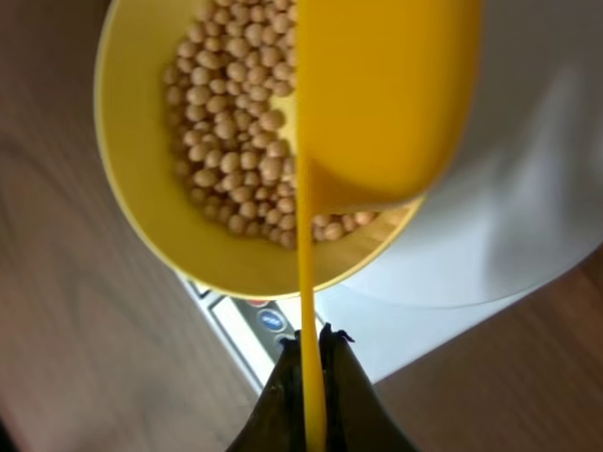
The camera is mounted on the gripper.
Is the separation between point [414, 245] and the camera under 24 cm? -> Yes.
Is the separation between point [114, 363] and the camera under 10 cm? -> No.
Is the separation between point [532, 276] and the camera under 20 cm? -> Yes.
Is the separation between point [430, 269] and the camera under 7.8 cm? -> No.
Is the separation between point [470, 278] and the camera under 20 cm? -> Yes.
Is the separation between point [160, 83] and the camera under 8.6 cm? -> No.
